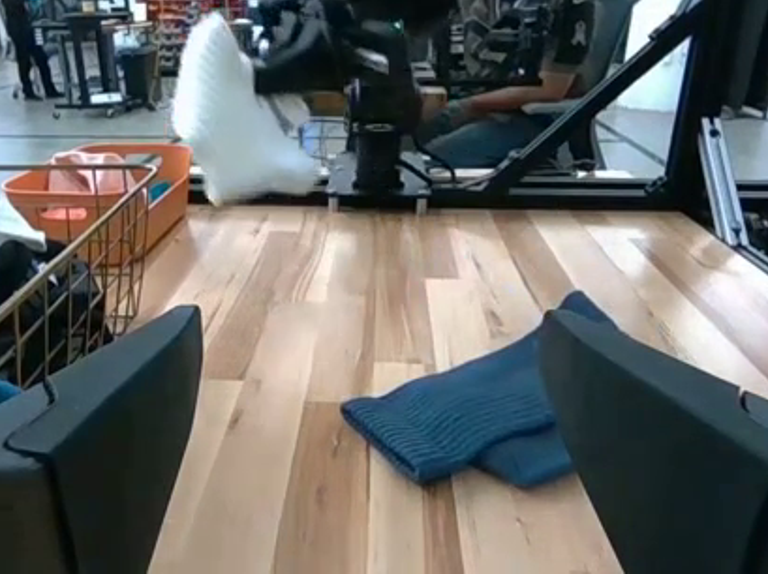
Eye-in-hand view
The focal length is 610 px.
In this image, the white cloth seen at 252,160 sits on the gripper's left.
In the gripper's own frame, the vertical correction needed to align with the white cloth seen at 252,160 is 0.05 metres down.
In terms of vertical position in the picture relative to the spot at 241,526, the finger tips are further up.
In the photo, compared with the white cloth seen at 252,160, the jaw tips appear lower.
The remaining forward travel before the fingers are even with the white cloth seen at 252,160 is 0.39 metres.
